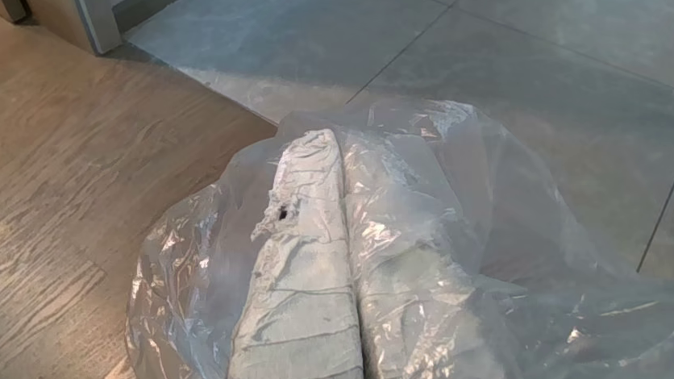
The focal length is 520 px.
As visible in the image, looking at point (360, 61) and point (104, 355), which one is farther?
point (360, 61)

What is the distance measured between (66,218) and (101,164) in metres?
0.135

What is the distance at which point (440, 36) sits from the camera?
51.53 inches

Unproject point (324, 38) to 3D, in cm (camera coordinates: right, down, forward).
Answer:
(-3.5, -37.7, 128.9)

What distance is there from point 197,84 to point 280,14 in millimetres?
334

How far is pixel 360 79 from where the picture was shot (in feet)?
3.919

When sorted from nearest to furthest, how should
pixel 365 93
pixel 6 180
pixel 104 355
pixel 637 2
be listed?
pixel 104 355, pixel 6 180, pixel 365 93, pixel 637 2

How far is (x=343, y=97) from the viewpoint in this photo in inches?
45.27

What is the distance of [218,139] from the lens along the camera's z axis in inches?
41.52

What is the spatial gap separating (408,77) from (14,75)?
928 mm

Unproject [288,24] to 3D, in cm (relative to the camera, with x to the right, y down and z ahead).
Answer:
(-12.9, -42.3, 131.9)

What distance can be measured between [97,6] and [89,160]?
15.22 inches

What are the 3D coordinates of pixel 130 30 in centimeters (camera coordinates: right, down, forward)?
(-53.4, -40.9, 128.0)

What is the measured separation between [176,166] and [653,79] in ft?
3.577

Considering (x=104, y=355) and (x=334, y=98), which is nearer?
(x=104, y=355)

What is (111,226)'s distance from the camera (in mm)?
912

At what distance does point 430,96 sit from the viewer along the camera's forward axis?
3.822 feet

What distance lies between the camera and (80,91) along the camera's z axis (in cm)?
112.9

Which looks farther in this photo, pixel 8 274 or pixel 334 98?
pixel 334 98

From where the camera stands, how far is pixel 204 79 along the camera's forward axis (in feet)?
3.852

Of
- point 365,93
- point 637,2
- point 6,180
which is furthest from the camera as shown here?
point 637,2

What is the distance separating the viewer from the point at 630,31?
1.358m

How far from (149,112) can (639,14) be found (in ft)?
4.178
